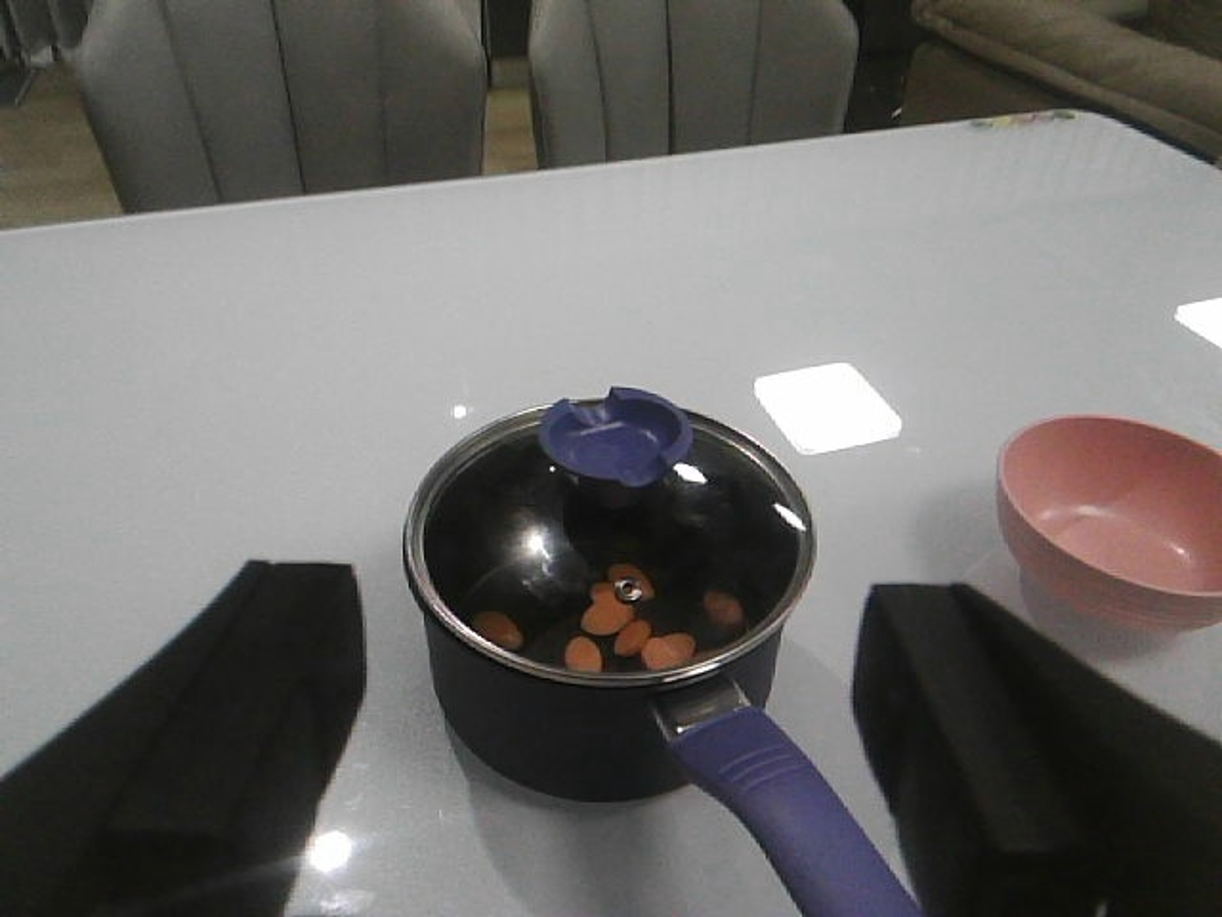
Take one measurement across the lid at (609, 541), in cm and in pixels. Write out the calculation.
Actual span ≈ 16.7 cm
Edge pixels: (435, 466), (783, 617)
Apparent span = √((783 - 435)² + (617 - 466)²) = 379 px
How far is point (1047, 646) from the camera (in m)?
0.09
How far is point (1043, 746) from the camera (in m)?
0.08
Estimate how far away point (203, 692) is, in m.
0.09
